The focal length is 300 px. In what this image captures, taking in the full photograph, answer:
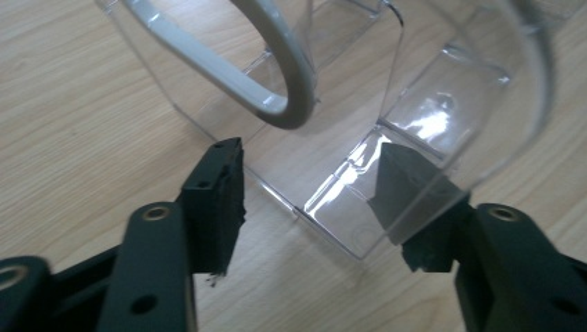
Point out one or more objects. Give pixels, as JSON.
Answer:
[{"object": "pale curved band", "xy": [277, 76]}]

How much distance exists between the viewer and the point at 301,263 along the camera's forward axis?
15.5 centimetres

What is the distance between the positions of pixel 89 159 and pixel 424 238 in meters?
0.200

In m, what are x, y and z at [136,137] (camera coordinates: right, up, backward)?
(-0.103, 0.019, -0.196)

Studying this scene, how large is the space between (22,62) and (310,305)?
0.280 m

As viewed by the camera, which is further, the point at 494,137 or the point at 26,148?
the point at 26,148

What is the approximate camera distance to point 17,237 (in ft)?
0.561

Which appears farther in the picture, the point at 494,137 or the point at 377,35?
the point at 377,35

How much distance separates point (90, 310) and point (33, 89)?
234 millimetres

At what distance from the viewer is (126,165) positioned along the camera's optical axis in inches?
7.37

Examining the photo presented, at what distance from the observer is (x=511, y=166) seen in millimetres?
170

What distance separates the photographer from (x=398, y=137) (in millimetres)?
184

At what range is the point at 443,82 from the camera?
0.195 metres

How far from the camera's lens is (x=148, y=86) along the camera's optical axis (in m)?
0.215

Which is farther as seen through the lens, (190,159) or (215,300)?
(190,159)

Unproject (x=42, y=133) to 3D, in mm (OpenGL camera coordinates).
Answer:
(-171, 22, -203)

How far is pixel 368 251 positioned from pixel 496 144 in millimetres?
99

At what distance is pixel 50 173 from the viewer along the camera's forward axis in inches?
7.41
